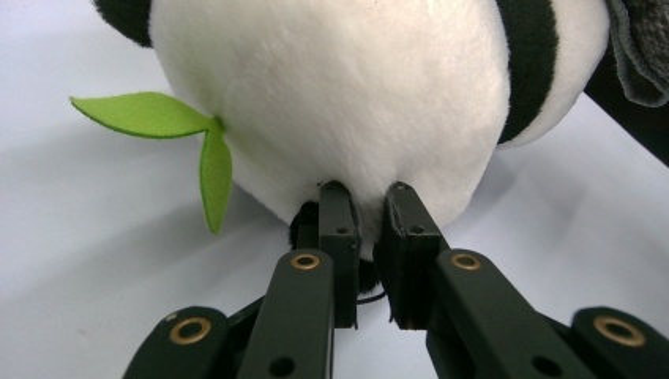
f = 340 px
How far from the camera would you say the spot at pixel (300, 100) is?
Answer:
About 9.9cm.
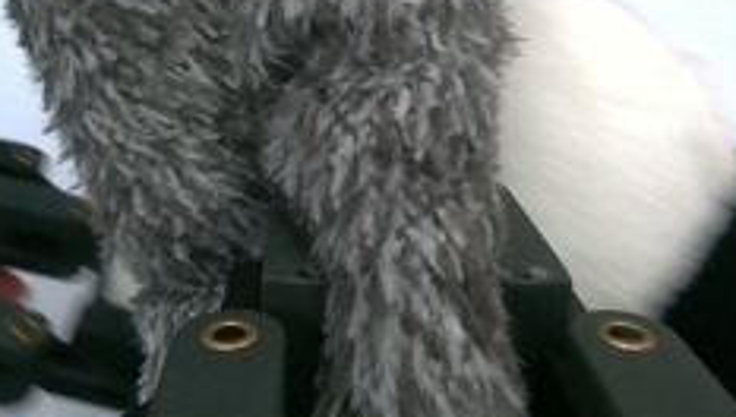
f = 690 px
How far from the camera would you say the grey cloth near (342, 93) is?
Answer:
About 7.7cm.
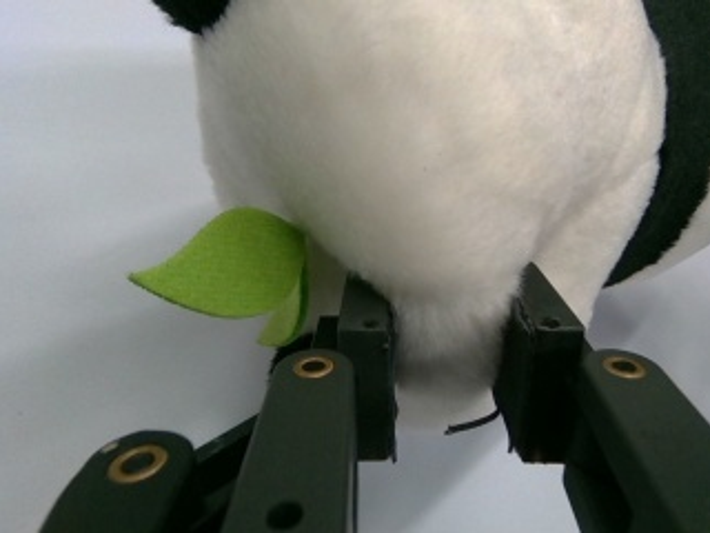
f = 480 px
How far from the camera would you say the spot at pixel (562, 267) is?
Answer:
About 10.5cm.
